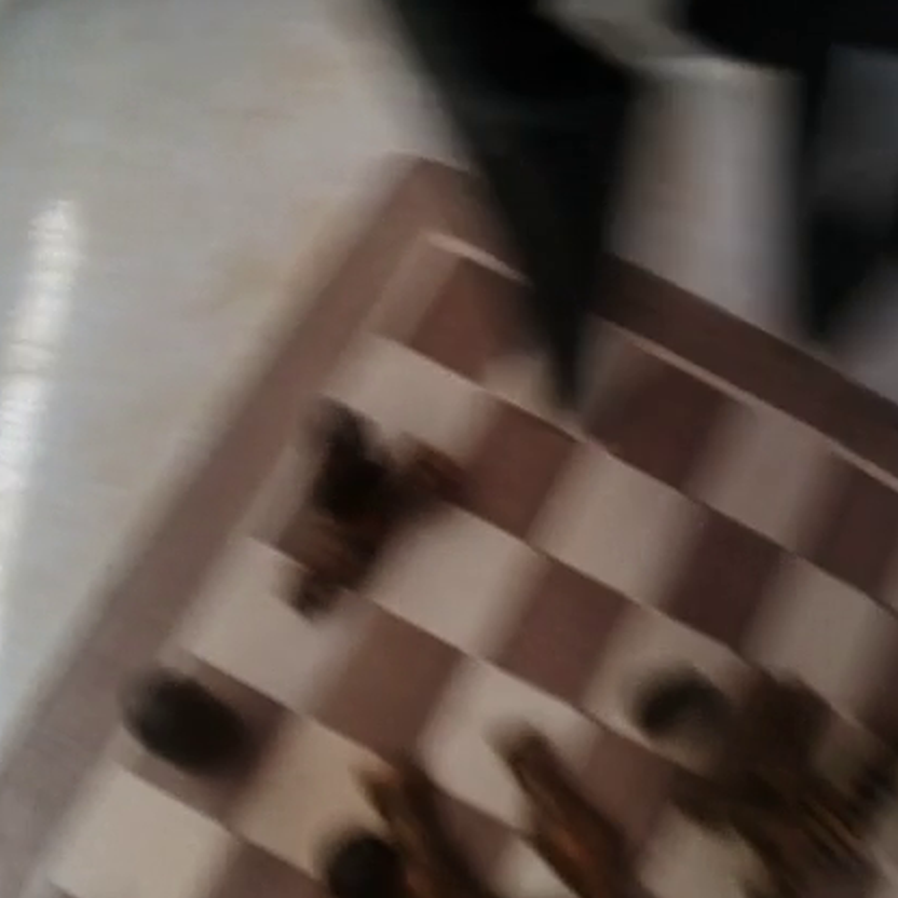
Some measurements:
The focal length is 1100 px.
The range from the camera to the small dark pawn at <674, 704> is 23.3 centimetres.
